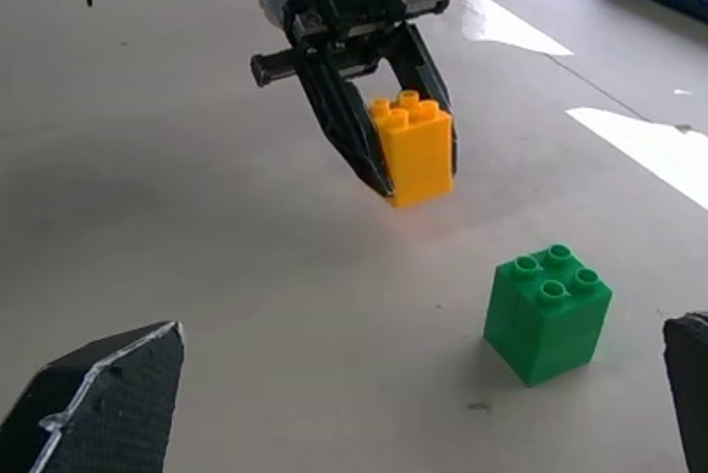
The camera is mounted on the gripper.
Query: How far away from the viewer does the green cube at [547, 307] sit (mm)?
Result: 246 mm
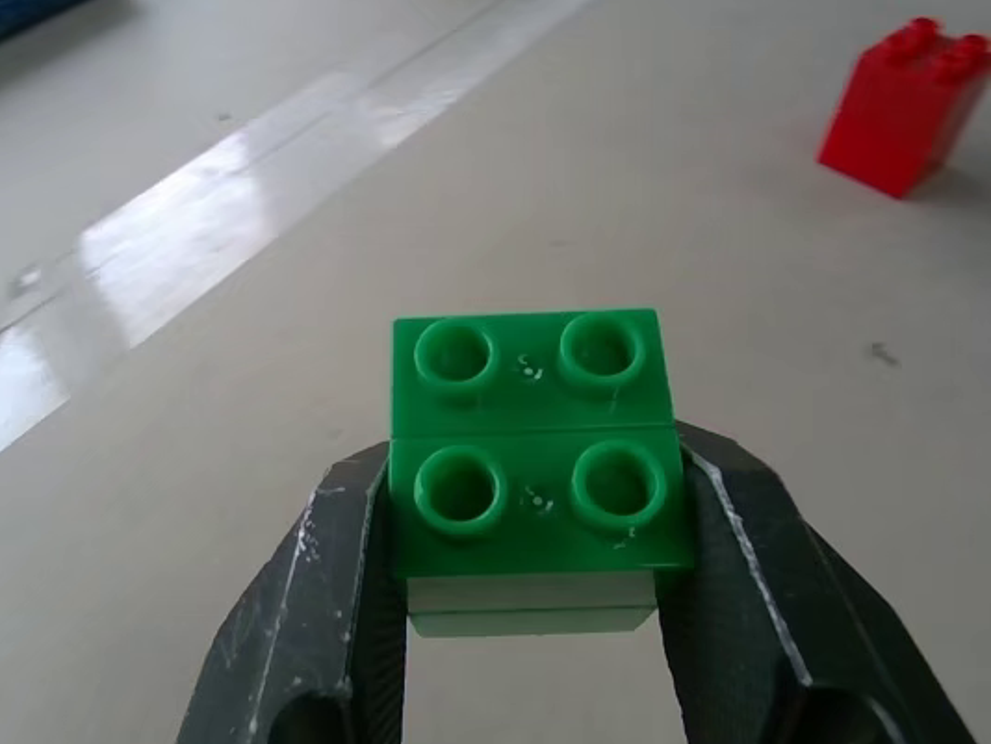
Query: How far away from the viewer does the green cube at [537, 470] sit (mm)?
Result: 81 mm
